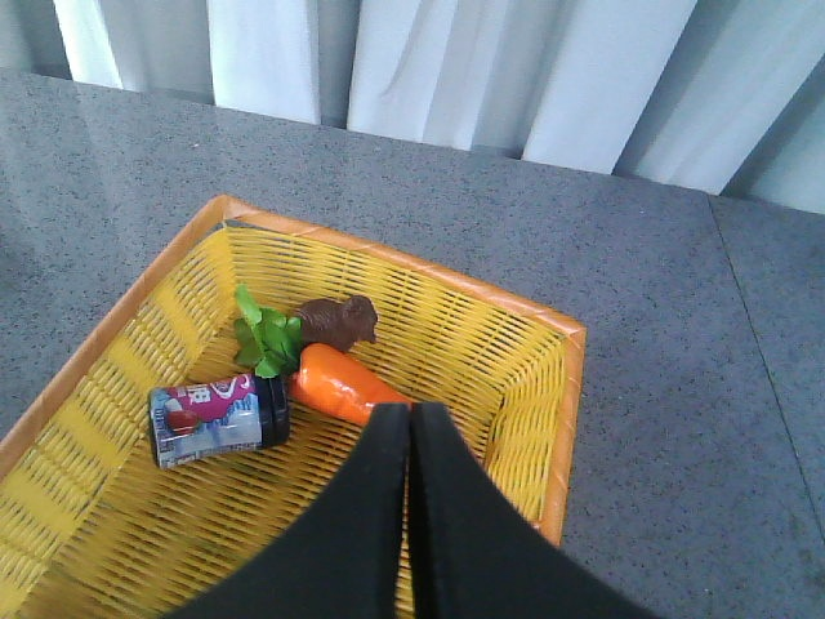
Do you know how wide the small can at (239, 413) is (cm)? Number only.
4.2
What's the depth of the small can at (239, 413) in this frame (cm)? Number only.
38.0
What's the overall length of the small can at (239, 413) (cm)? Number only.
7.8
